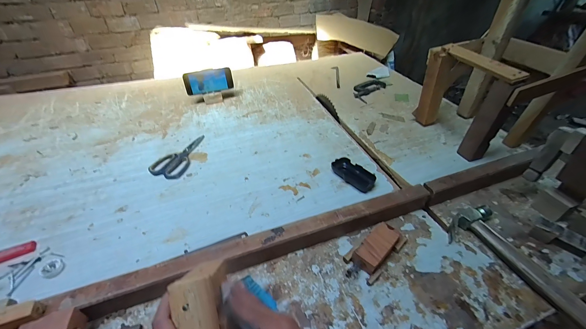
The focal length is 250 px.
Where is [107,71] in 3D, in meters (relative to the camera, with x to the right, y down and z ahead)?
(-1.257, -0.634, 1.719)

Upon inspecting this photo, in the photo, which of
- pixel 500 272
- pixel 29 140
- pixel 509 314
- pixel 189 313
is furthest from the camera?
pixel 29 140

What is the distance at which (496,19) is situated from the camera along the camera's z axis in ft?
2.296

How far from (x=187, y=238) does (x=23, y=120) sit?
2.570 feet

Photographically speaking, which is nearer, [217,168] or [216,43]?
[217,168]

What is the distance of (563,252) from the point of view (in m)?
0.463

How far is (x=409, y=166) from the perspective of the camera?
66.2cm

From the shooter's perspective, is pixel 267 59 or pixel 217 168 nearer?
pixel 217 168

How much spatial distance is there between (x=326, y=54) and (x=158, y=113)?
1611 mm

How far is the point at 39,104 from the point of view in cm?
89.3

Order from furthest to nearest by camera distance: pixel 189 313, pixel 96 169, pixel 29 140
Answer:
pixel 29 140 > pixel 96 169 > pixel 189 313

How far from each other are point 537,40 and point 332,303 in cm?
83.7

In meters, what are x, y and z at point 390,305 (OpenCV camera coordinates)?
(0.154, 0.224, 0.401)

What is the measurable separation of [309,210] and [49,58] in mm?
1981

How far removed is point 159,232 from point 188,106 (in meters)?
0.529

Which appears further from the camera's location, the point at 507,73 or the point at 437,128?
the point at 437,128

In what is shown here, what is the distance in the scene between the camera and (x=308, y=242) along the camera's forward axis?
0.462 metres

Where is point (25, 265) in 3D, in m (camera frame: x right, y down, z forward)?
(-0.476, 0.181, 0.452)

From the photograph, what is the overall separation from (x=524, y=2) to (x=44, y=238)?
4.002 feet

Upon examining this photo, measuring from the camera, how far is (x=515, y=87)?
1.693ft

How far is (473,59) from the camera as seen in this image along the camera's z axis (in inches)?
23.63

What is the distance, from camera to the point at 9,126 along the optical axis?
2.575 ft

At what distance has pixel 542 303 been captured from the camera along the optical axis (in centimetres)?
40.0
